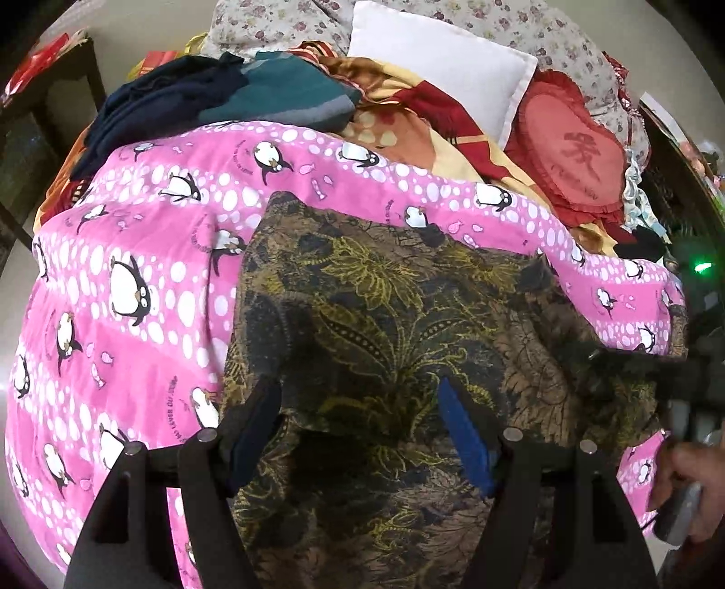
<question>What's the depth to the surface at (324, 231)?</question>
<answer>Roughly 20.5 centimetres</answer>
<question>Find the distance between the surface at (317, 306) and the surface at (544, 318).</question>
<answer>Roughly 23.4 centimetres</answer>
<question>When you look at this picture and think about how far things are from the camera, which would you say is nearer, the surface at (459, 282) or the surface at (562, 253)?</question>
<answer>The surface at (459, 282)</answer>
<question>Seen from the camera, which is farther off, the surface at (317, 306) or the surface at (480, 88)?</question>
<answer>The surface at (480, 88)</answer>
